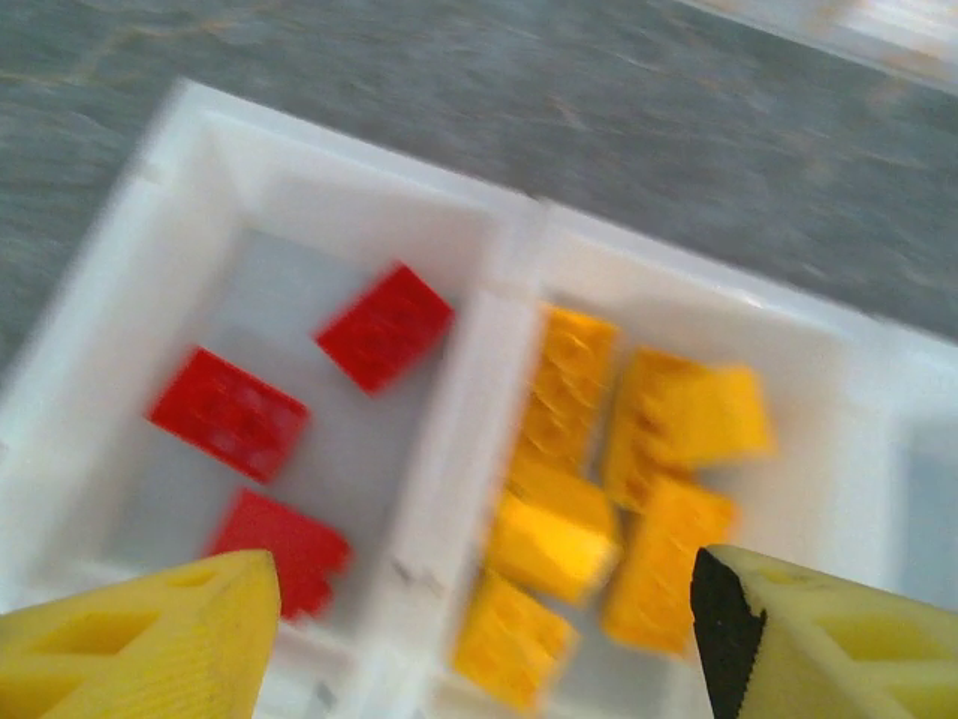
### If you stood in front of the camera looking at it, would the yellow-orange lego at (647, 614) be on your left?
yes

### If each object's y is its pixel distance from the top edge of the image, which is farther from zero, the yellow-orange lego at (647, 614) or the red lego at (400, 318)?
the yellow-orange lego

### If the gripper slid straight sideways into the yellow-orange lego at (647, 614), which side of the yellow-orange lego at (647, 614), as the camera sees it, would not take the hit, right or left?
right

### If the photo were flipped upside down, which of the red lego at (400, 318) or the yellow-orange lego at (647, 614) would end up nearer the bottom edge?
the red lego

